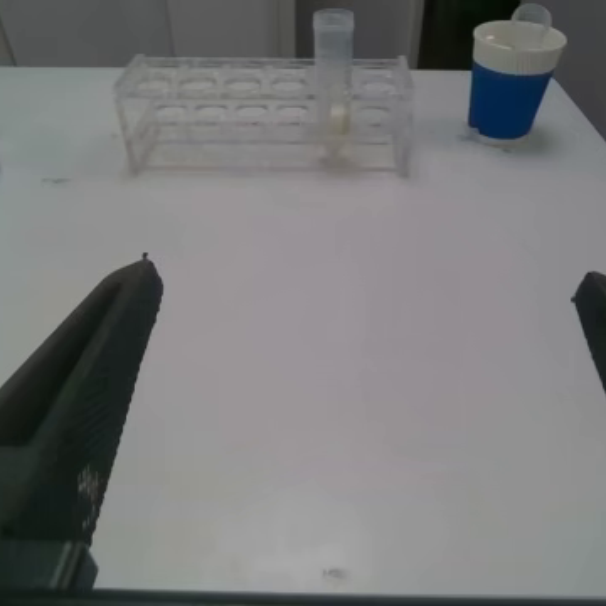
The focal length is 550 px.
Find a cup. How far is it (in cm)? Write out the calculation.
Position in the image: (519, 47)
Edges: (472, 80), (546, 84)
Span in pixels = √((546 − 472)² + (84 − 80)²) = 74 px
Real span ≈ 6.3 cm
Distance = focal length × real span ÷ span in pixels = 550 × 6.3 ÷ 74 = 46.8 cm
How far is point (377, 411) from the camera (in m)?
0.294
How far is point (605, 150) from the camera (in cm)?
50.2
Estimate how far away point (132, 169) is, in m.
0.471
